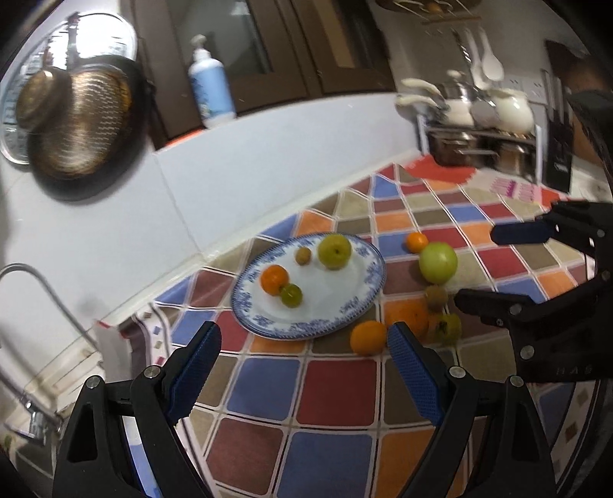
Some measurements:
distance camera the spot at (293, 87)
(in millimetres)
Somewhere near 431 mm.
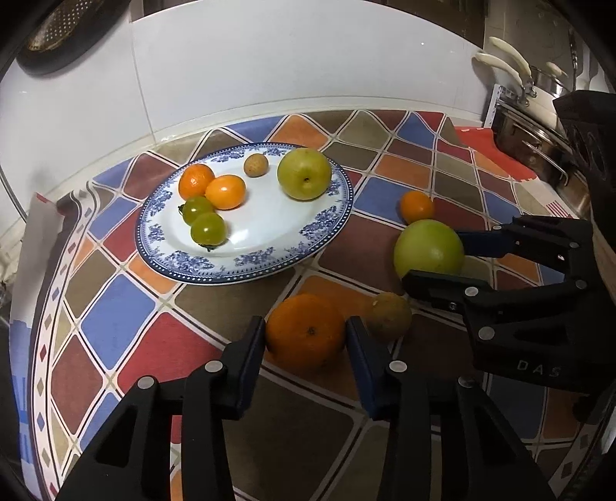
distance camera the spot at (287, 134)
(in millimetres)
Somewhere near 295 mm.
